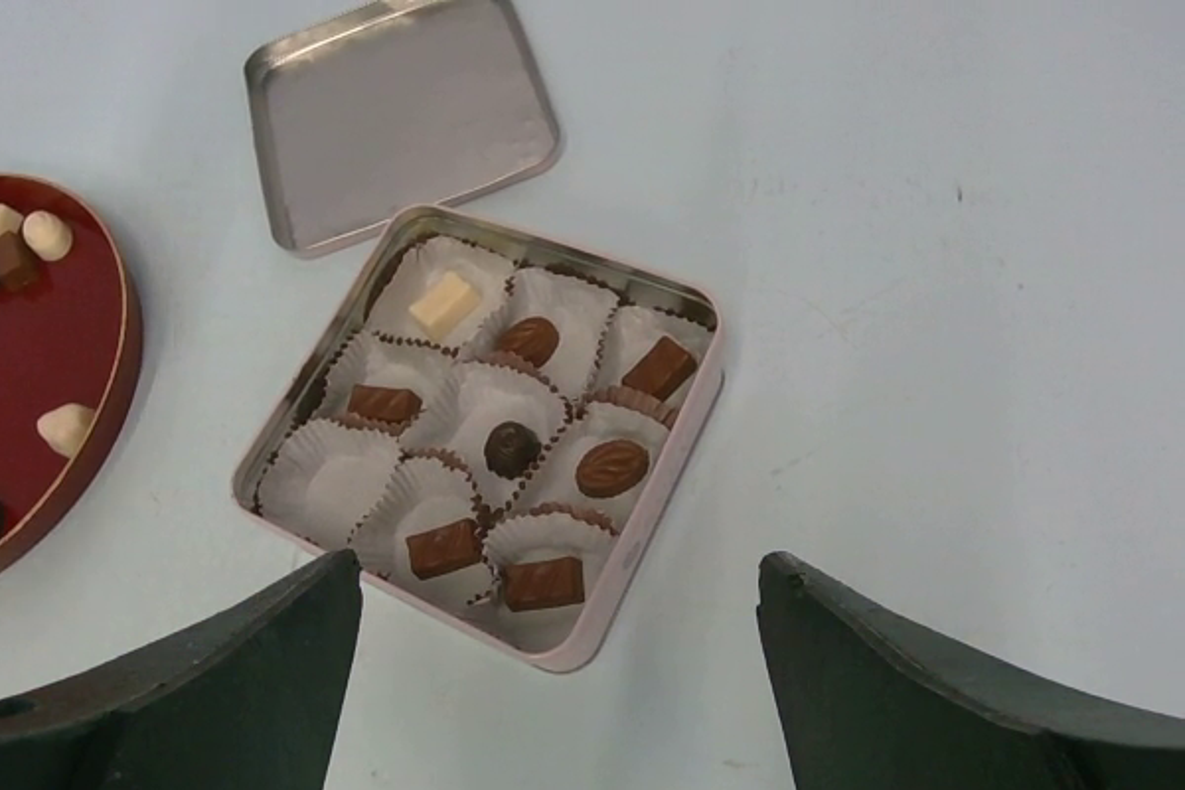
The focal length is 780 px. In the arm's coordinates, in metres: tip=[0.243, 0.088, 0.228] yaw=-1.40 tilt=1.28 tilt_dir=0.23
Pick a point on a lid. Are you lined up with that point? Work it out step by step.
Lid: pixel (401, 103)
Going straight down, the gripper lands at: (652, 696)
Offset right in the image ≈ -0.143 m
Offset up in the image ≈ 0.370 m
Image right, in the arm's axes = (cos(yaw), sin(yaw)) = (cos(-1.40), sin(-1.40)) = (0.170, -0.985)
Image up, in the arm's axes = (-sin(yaw), cos(yaw)) = (0.985, 0.170)
Move = offset right × image right + offset up × image up = -0.143 × (0.170, -0.985) + 0.370 × (0.985, 0.170) = (0.340, 0.204) m
New position = tip + move = (0.243, 0.088) + (0.340, 0.204) = (0.583, 0.292) m
Length of the move = √(0.340² + 0.204²) = 0.397 m
Lined up (within 0.02 m)? 0.397 ≥ 0.02, so no
